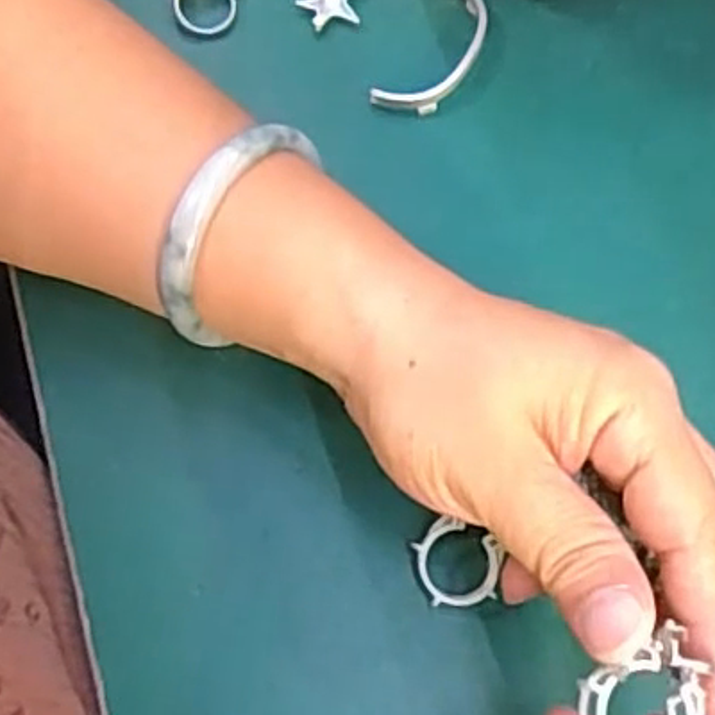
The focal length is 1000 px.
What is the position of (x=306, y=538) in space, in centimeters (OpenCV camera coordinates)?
(-1.6, 5.5, 30.6)

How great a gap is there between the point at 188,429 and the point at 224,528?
0.110ft

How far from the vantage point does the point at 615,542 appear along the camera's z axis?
228 millimetres

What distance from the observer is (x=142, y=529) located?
0.305 meters

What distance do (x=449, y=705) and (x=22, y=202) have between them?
0.621ft

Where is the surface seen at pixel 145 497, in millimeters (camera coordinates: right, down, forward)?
(-66, 43, 309)

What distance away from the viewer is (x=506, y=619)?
30.4 cm

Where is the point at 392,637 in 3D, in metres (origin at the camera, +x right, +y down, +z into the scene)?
(0.010, 0.081, 0.295)

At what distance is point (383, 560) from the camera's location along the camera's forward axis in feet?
0.991

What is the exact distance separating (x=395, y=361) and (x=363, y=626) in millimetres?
94

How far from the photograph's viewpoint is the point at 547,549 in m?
0.230

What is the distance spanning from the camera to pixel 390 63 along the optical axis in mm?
363

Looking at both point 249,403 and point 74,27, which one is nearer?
point 74,27

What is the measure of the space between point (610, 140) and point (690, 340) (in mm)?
80

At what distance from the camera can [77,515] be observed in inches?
12.00

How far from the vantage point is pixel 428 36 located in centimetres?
37.0

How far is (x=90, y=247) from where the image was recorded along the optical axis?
11.31 inches

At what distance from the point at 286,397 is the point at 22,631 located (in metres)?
0.110

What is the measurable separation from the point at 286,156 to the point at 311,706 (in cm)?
15.7
